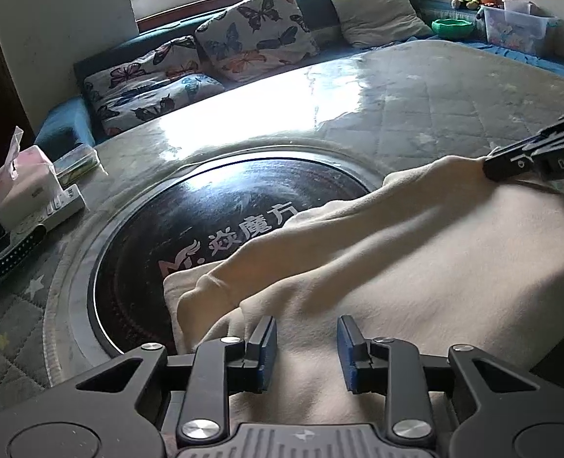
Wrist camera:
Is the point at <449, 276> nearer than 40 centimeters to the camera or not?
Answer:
Yep.
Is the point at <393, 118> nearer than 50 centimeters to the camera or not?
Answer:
Yep.
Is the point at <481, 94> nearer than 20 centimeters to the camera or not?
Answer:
Nope.
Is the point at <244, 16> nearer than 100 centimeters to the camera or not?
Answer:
Nope.
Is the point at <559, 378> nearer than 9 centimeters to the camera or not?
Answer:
Nope.
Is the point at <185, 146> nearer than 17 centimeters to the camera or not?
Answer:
Nope.
